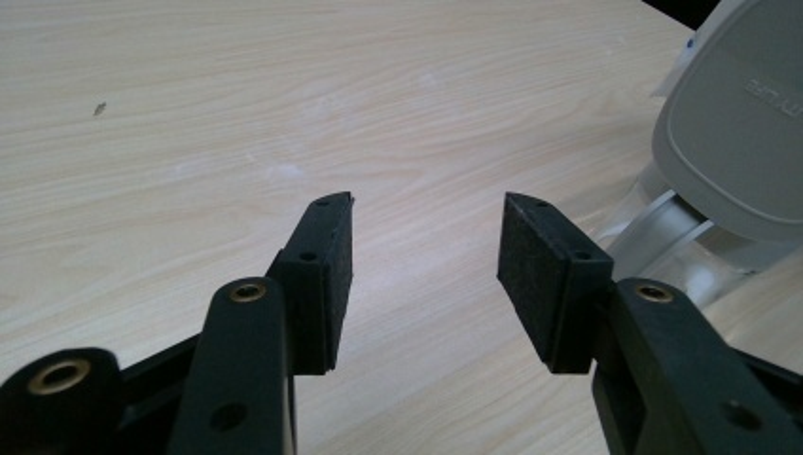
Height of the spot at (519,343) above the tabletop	0.0 inches.
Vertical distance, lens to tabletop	8.1 inches.
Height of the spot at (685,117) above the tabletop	4.8 inches.
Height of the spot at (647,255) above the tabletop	2.6 inches.
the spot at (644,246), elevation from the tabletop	2.8 inches.
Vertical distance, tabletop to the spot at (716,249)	3.0 inches.
